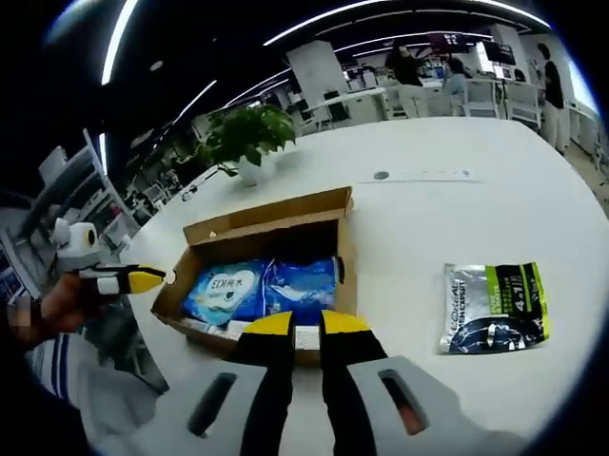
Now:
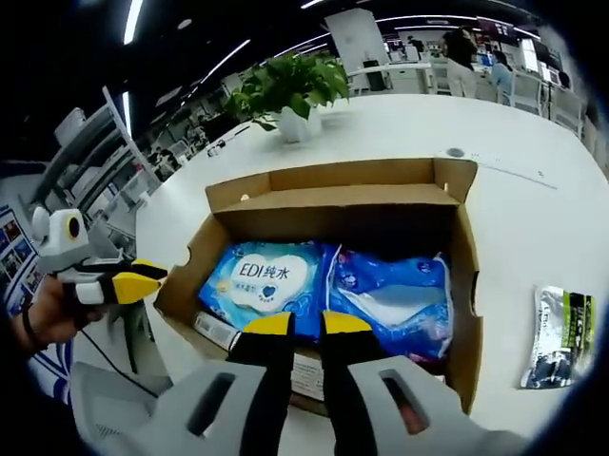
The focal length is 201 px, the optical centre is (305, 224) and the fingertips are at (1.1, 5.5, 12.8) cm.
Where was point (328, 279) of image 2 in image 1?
[264, 280]
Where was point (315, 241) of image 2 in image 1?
[258, 258]
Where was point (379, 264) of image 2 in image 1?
[298, 267]
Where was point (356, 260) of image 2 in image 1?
[283, 267]
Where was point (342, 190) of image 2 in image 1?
[276, 221]
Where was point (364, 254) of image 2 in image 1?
[289, 262]
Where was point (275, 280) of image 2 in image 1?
[234, 287]
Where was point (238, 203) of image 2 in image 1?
[208, 238]
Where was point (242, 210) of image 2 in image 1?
[210, 242]
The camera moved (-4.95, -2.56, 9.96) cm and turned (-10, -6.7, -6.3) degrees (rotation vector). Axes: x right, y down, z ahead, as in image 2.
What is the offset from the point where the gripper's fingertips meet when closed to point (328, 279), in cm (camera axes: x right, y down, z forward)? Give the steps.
Match in image 1: (264, 280)
Lens distortion: too large to triangulate
Estimated depth ≈ 17.5 cm
Right of the camera ≈ 2.1 cm
Down from the camera ≈ 5.0 cm
From the fingertips = (right, down, depth) − fingertips = (2.1, 5.0, 17.5) − (1.1, 5.5, 12.8) = (1.0, -0.5, 4.7) cm
Between the fingers? no
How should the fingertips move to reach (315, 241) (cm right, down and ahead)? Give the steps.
Match in image 1: (258, 258)
Lens distortion: small
Without the rotation = (258, 258) rotated by (10, 6.7, 6.3) degrees = (281, 218)
Parallax in x = 281 − 315 = -34 px
Pixels from centre = 281 − 305 = -24 px
Depth = (focal length × move right − pixels from centre × move ahead) ÷ parallax = (201 × (-4.95) − (-24) × 9.96) ÷ (-34) = (-994.95 − (-239.04)) ÷ (-34) = -755.91 ÷ (-34) = 22.2 cm
Right of the camera = (x − centre x) × depth ÷ focal length = (315 − 305) × 22.2 ÷ 201 = 1.1 cm
Down from the camera = (y − centre y) × depth ÷ focal length = (241 − 224) × 22.2 ÷ 201 = 1.9 cm
From the fingertips = (right, down, depth) − fingertips = (1.1, 1.9, 22.2) − (1.1, 5.5, 12.8) = (0.0, -3.6, 9.4) cm
Between the fingers? no
